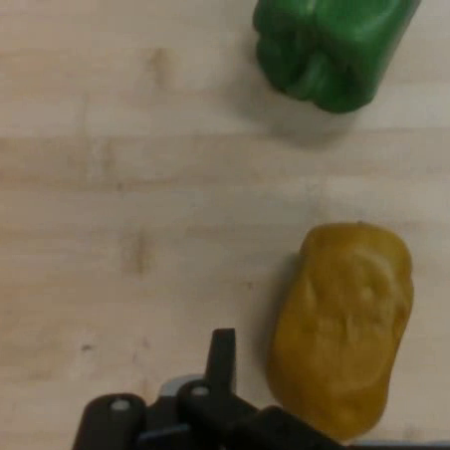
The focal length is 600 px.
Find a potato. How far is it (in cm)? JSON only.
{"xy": [345, 323], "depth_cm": 24.5}
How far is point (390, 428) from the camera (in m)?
0.284
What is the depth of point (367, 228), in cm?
26.0
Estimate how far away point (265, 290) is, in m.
0.295
